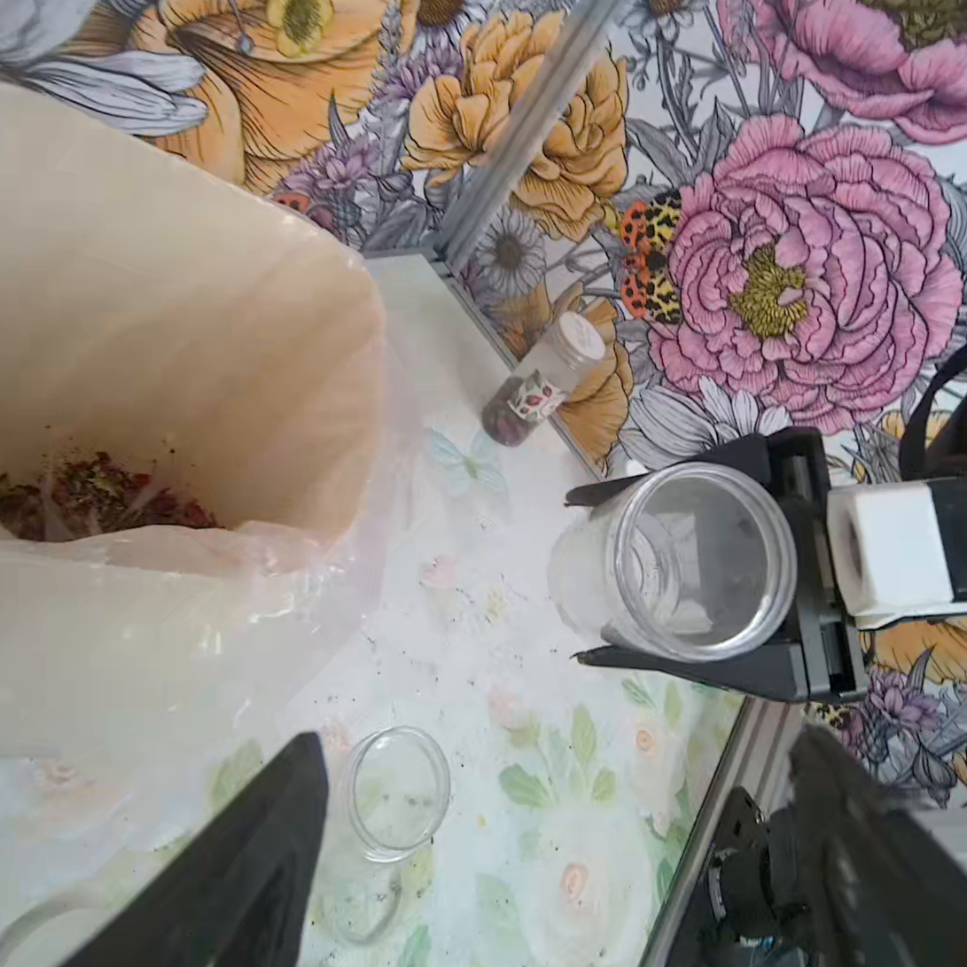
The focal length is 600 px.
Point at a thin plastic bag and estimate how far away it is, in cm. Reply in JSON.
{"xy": [16, 297], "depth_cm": 30.6}
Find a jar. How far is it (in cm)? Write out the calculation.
Location: (565, 352)
Edges: (494, 439), (592, 323)
Size in pixels = sqrt((592 - 494)^2 + (439 - 323)^2) = 152 px
Physical size ≈ 17.8 cm
Depth = focal length * physical size / size in pixels = 600 * 17.8 / 152 = 70.3 cm
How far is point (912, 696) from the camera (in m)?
0.756
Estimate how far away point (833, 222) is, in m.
0.655
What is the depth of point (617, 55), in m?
0.730
